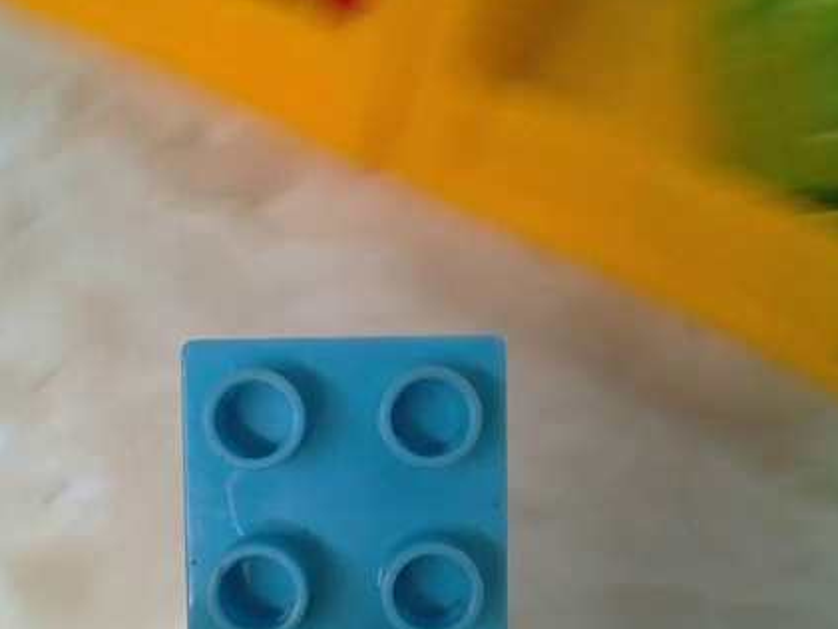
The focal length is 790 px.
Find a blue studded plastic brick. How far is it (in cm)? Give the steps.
Location: (345, 528)
Edges: (190, 623), (504, 618)
Size in the image = sqrt((504 - 190)^2 + (623 - 618)^2) = 314 px
Actual size ≈ 3.0 cm
Depth = focal length * actual size / size in the image = 790 * 3.0 / 314 = 7.5 cm
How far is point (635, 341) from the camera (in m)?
0.189
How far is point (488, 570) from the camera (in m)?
0.076
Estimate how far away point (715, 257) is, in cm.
15.2
